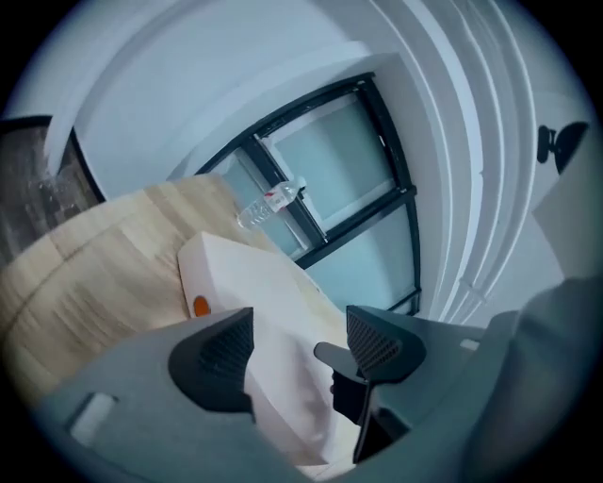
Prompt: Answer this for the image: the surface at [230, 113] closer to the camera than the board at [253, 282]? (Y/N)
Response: N

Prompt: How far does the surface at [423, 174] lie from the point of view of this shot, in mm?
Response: 785 millimetres

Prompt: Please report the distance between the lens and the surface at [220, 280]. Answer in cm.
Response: 13.9 centimetres

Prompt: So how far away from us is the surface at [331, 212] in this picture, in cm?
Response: 102.8 centimetres

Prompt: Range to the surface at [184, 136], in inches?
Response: 15.1 inches

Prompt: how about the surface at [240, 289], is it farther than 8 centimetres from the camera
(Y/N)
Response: Y

